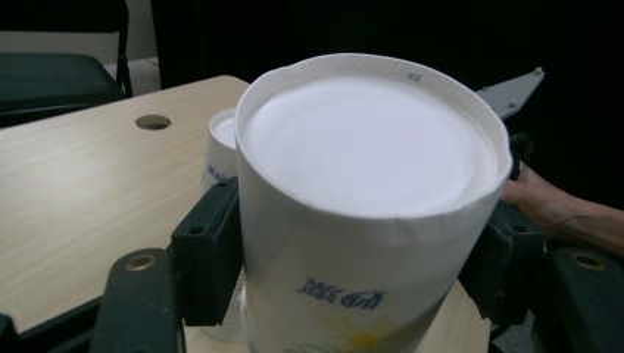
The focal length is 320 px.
| the spot at (74, 140) or the spot at (271, 236) farther away | spot at (74, 140) |
| the spot at (181, 143) or the spot at (353, 71) farther away | spot at (181, 143) |
| the spot at (52, 327) or the spot at (22, 55) farther away | spot at (22, 55) |
| distance camera to the spot at (11, 150) (mm) | 376 |
